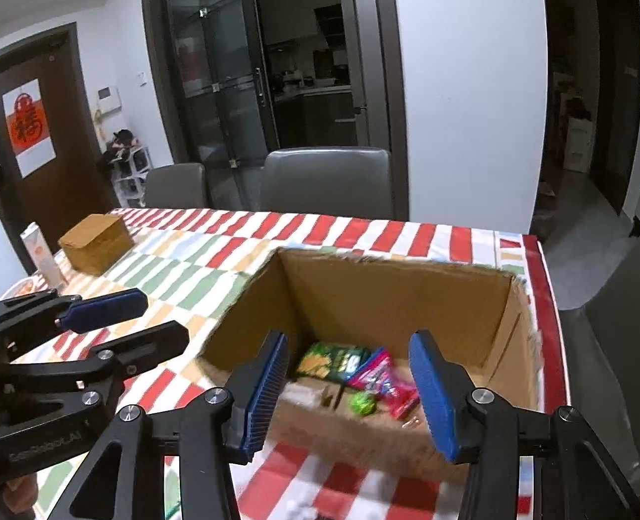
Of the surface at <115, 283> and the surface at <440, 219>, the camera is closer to the surface at <115, 283>.
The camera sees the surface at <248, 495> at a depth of 23.7 cm.
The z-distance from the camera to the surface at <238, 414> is 7.1 cm.
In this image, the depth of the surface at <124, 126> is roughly 191.1 cm.
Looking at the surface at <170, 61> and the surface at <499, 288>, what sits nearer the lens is the surface at <499, 288>.
